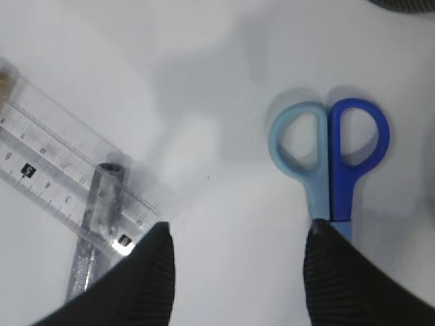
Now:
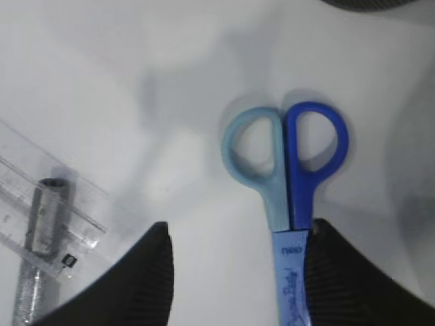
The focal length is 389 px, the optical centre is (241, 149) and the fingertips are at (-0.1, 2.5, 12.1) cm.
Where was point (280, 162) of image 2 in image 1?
[323, 156]
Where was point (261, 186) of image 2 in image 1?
[305, 178]
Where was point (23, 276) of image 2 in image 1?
[80, 254]
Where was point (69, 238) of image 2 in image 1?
[125, 219]
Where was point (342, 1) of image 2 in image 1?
[389, 3]
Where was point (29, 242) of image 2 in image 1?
[87, 222]
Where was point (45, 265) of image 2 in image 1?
[102, 244]
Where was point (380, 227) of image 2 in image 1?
[414, 223]
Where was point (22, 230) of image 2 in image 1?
[81, 211]
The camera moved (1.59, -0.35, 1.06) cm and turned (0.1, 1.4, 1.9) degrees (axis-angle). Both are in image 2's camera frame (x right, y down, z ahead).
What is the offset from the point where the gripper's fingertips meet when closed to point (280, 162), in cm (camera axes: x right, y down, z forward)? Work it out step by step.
Same point in image 1: (323, 156)
Lens distortion: small
Corrected for the turn = (323, 156) rotated by (-0.1, -1.4, -1.9) degrees = (313, 154)
Shift in x = 313 - 280 = 33 px
Pixels from centre = 313 - 241 = 72 px
Depth = (focal length × move right - pixels from centre × move ahead) / shift = (389 × 1.59 - 72 × 1.06) / 33 = (618.51 - 76.32) / 33 = 542.19 / 33 = 16.4 cm
Right of the camera = (x - centre x) × depth / focal length = (280 - 241) × 16.4 / 389 = 1.6 cm
Down from the camera = (y - centre y) × depth / focal length = (162 - 149) × 16.4 / 389 = 0.5 cm
From the fingertips = (right, down, depth) - fingertips = (1.6, 0.5, 16.4) - (-0.1, 2.5, 12.1) = (1.7, -2.0, 4.3) cm
Would the fingertips close on that exact spot? no
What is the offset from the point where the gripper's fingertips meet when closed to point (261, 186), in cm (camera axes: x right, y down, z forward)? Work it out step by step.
Same point in image 1: (305, 178)
Lens distortion: small
Corrected for the turn = (305, 178) rotated by (-0.1, -1.4, -1.9) degrees = (296, 177)
Shift in x = 296 - 261 = 35 px
Pixels from centre = 296 - 241 = 55 px
Depth = (focal length × move right - pixels from centre × move ahead) / shift = (389 × 1.59 - 55 × 1.06) / 35 = (618.51 - 58.3) / 35 = 560.21 / 35 = 16.0 cm
Right of the camera = (x - centre x) × depth / focal length = (261 - 241) × 16.0 / 389 = 0.8 cm
Down from the camera = (y - centre y) × depth / focal length = (186 - 149) × 16.0 / 389 = 1.5 cm
From the fingertips = (right, down, depth) - fingertips = (0.8, 1.5, 16.0) - (-0.1, 2.5, 12.1) = (0.9, -1.0, 3.9) cm
Would the fingertips close on that exact spot? no
